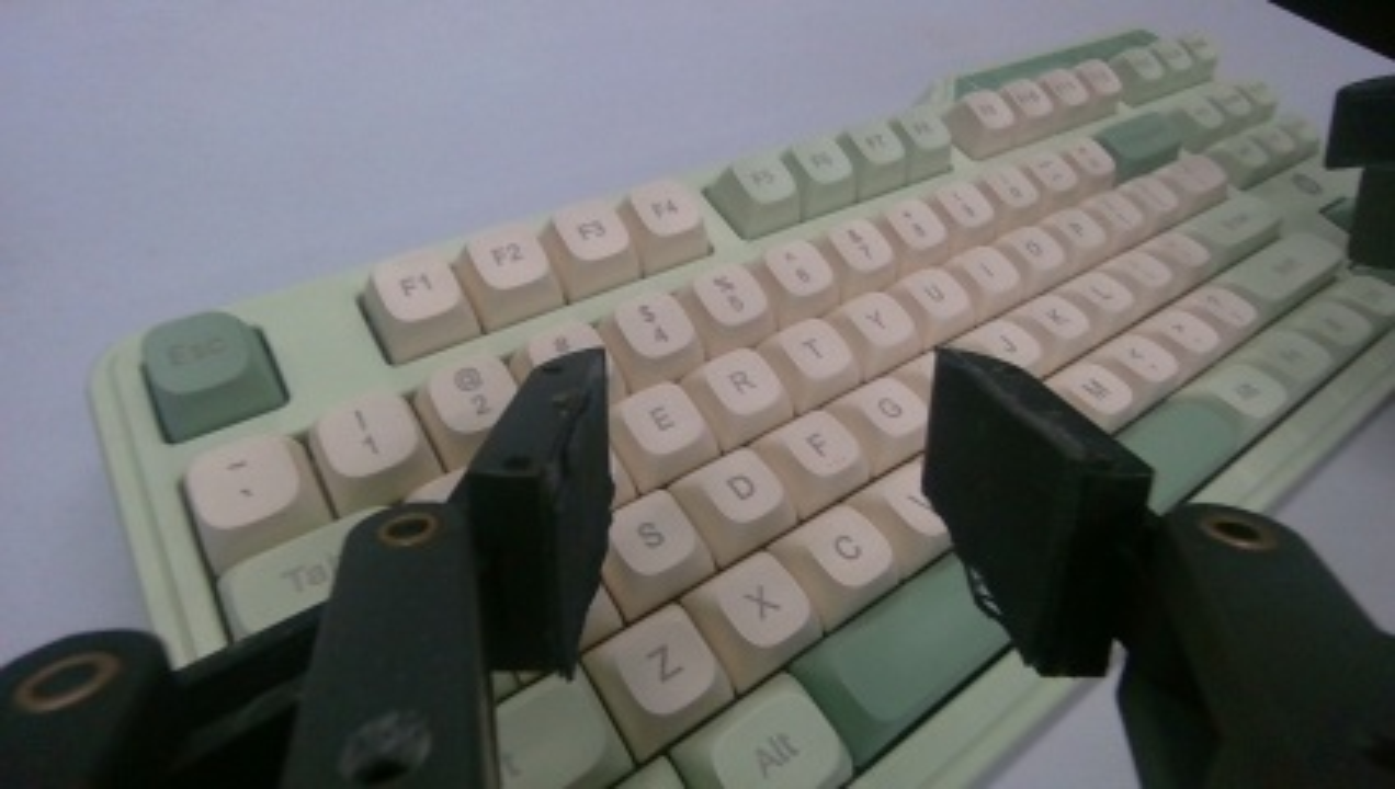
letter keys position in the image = <774, 478>
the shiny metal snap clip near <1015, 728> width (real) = Shiny metal snap clip not visible.
